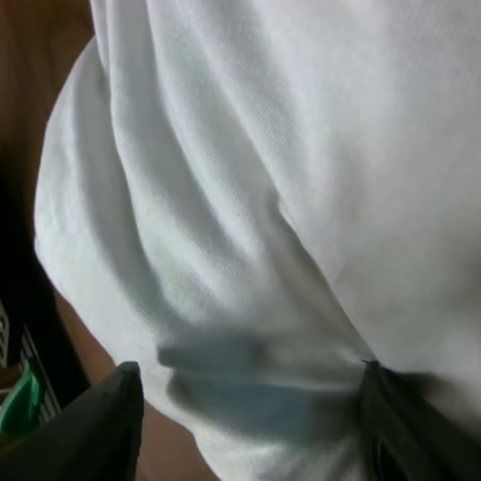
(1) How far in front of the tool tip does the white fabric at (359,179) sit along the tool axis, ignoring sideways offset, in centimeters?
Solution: 1.2 centimeters
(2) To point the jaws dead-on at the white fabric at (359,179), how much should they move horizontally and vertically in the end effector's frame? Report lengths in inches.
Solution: 0.8 inches to the right and 1.8 inches up
